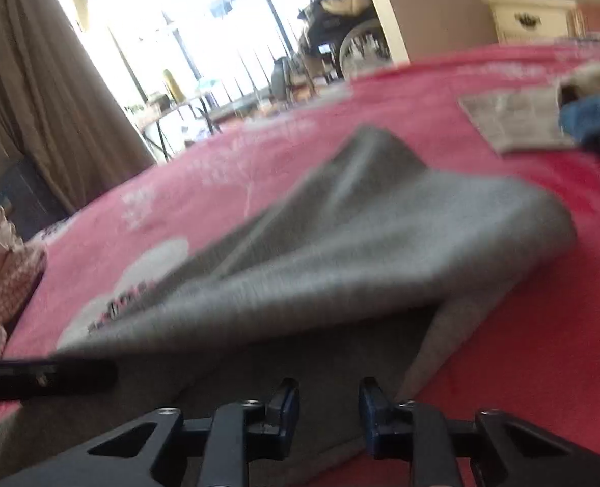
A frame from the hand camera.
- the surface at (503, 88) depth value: 41 centimetres
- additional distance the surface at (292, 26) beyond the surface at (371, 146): 239 centimetres
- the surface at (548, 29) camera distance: 86 centimetres
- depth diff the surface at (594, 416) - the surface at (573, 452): 5 centimetres
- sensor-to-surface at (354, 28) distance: 167 centimetres
